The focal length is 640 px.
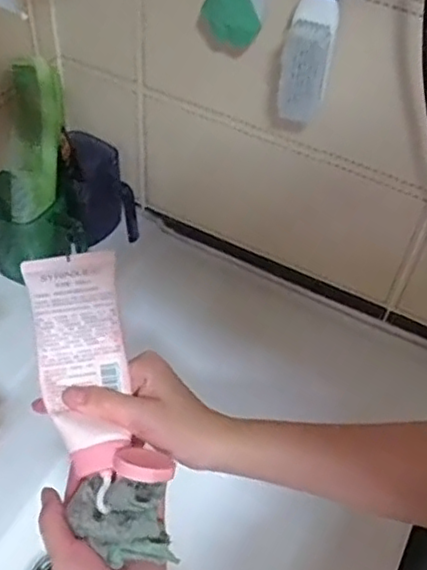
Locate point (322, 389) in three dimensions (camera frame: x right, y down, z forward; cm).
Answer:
(11.8, 11.4, 69.2)

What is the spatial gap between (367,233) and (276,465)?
0.275 meters

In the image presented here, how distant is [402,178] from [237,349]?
0.260 m

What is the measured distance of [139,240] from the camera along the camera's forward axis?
75.7 cm

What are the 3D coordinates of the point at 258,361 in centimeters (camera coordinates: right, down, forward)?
(4.9, 8.5, 70.5)

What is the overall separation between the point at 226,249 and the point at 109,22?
0.268 m

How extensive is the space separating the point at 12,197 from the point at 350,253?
344 millimetres

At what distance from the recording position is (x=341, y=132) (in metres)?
0.554

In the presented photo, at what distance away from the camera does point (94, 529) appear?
418 millimetres

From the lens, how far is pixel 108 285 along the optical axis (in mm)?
431

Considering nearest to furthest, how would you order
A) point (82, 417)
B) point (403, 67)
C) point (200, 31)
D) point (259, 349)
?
point (82, 417), point (403, 67), point (200, 31), point (259, 349)

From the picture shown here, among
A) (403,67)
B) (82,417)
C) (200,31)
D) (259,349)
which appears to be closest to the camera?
(82,417)

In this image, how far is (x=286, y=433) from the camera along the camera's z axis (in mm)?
436

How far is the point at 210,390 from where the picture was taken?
70.1 cm

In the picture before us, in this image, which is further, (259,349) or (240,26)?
(259,349)

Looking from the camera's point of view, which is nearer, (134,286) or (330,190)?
(330,190)

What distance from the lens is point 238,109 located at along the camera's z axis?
23.70 inches

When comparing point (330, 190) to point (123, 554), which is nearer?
point (123, 554)

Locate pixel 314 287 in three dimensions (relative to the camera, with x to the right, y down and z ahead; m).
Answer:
(0.112, 0.004, 0.717)

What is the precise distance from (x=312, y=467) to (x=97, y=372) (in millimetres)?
157

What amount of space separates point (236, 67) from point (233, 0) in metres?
0.072

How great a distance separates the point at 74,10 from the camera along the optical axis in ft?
2.039

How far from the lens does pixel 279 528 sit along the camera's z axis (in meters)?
0.582
